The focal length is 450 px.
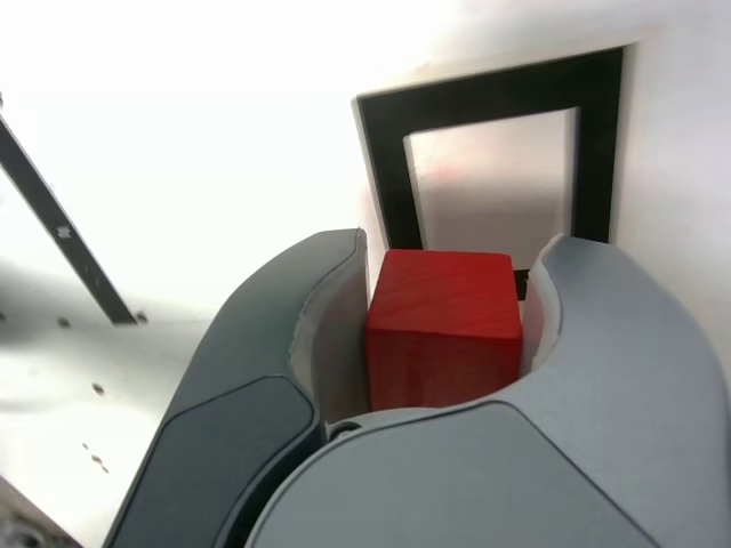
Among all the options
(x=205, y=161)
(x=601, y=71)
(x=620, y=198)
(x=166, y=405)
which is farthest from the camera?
(x=166, y=405)

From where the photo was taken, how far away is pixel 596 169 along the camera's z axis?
0.174 meters

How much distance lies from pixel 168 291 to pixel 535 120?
21.1 centimetres

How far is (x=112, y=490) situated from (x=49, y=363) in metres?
0.189

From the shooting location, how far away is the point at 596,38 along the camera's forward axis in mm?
149

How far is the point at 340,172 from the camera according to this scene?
0.195 m

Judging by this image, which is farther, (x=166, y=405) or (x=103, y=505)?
(x=103, y=505)

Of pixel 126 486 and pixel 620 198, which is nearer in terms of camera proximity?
pixel 620 198

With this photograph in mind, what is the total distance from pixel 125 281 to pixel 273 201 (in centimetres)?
11.7

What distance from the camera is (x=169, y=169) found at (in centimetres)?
21.0

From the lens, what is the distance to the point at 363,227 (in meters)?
0.209

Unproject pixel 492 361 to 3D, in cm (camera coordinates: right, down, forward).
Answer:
(3.2, 2.1, 11.0)

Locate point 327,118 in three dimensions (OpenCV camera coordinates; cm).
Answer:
(-1.4, -6.4, 18.2)

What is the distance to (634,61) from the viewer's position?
0.150m

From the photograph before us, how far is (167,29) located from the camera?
0.173 meters

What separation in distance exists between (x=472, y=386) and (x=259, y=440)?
0.216 feet

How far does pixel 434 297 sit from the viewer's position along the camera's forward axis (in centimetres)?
12.1
